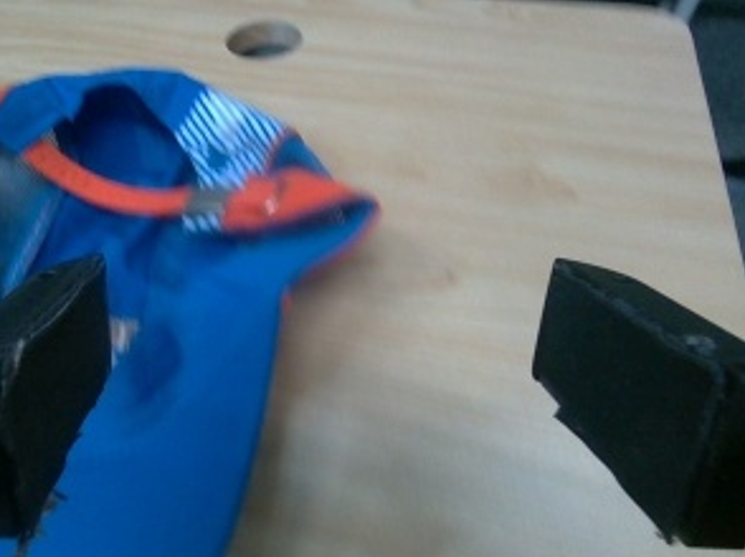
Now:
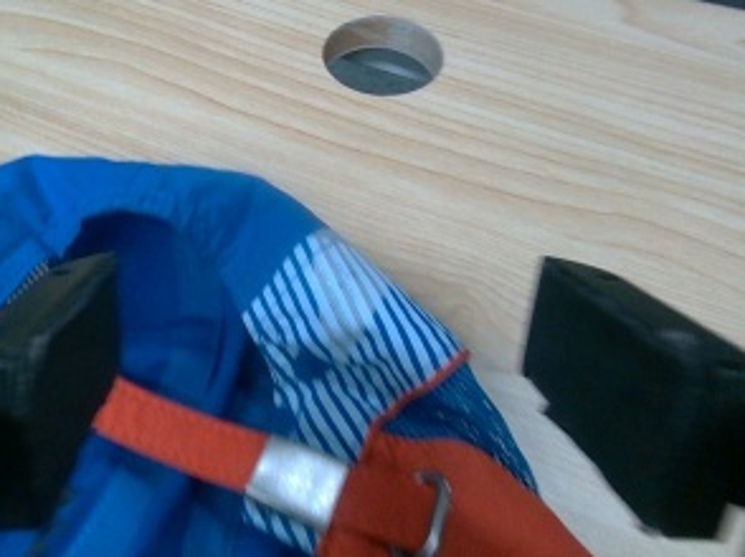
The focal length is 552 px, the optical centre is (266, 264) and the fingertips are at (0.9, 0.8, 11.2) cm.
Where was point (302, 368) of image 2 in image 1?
[212, 161]
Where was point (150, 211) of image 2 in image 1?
[122, 82]
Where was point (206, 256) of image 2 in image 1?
[155, 109]
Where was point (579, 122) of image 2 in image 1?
[384, 58]
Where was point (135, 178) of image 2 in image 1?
[111, 76]
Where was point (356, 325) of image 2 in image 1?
[235, 126]
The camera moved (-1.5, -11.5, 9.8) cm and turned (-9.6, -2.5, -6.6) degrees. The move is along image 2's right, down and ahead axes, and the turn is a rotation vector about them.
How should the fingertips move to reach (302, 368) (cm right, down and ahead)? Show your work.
Match in image 1: (212, 161)
Lens distortion: small
Corrected for the turn = (212, 161) rotated by (9.6, 2.5, 6.6) degrees = (252, 57)
Parallax in y = 57 - 368 = -311 px
Pixels from centre = 57 - 264 = -207 px
Depth = (focal length * move down - pixels from centre * move ahead) / parallax = (552 * (-11.5) - (-207) * 9.8) / (-311) = (-6348 - (-2028.6)) / (-311) = -4319.4 / (-311) = 13.9 cm
Right of the camera = (x - centre x) * depth / focal length = (302 - 266) * 13.9 / 552 = 0.9 cm
Down from the camera = (y - centre y) * depth / focal length = (368 - 264) * 13.9 / 552 = 2.6 cm
Offset = (right, down, depth) - fingertips = (0.9, 2.6, 13.9) - (0.9, 0.8, 11.2) = (0.0, 1.8, 2.7) cm
Between the fingers? no
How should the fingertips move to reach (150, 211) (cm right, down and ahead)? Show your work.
Match in image 1: (122, 82)
Lens distortion: small
Corrected for the turn = (122, 82) rotated by (9.6, 2.5, 6.6) degrees = (166, -41)
Parallax in y = -41 - 211 = -252 px
Pixels from centre = -41 - 264 = -305 px
Depth = (focal length * move down - pixels from centre * move ahead) / parallax = (552 * (-11.5) - (-305) * 9.8) / (-252) = (-6348 - (-2989)) / (-252) = -3359 / (-252) = 13.3 cm
Right of the camera = (x - centre x) * depth / focal length = (150 - 266) * 13.3 / 552 = -2.8 cm
Down from the camera = (y - centre y) * depth / focal length = (211 - 264) * 13.3 / 552 = -1.3 cm
Offset = (right, down, depth) - fingertips = (-2.8, -1.3, 13.3) - (0.9, 0.8, 11.2) = (-3.7, -2.1, 2.1) cm
Between the fingers? no
